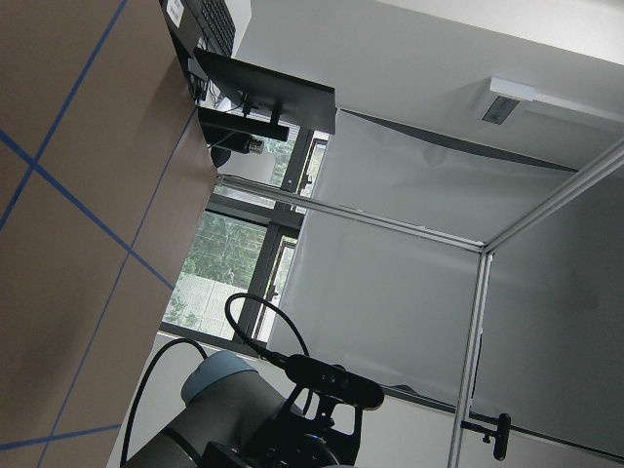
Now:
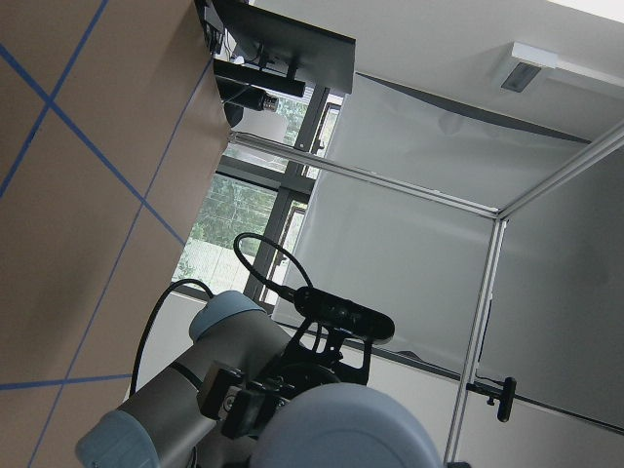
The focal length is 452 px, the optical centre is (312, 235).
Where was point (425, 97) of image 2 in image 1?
[409, 130]
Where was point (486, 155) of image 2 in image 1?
[471, 185]
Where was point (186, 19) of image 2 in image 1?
[170, 73]
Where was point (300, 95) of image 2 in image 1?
[284, 139]
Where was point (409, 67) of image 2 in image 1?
[393, 103]
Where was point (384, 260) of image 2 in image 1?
[375, 293]
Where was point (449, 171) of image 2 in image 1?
[436, 202]
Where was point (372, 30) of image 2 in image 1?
[355, 69]
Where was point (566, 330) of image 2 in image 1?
[560, 357]
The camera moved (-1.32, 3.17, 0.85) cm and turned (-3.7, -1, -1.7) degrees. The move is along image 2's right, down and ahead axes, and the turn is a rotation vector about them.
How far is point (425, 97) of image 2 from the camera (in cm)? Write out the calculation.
Match in image 1: (409, 130)
Lens distortion: small
Corrected for the turn = (409, 130) rotated by (3.7, 1, 1.7) degrees = (423, 101)
Disparity in y = 101 - 97 = 4 px, too small to triangulate
Depth by eye: about 304.4 cm
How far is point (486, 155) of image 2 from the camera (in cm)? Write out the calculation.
Match in image 1: (471, 185)
Lens distortion: small
Corrected for the turn = (471, 185) rotated by (3.7, 1, 1.7) degrees = (483, 160)
Disparity in y = 160 - 155 = 5 px, too small to triangulate
Depth by eye: about 297.2 cm
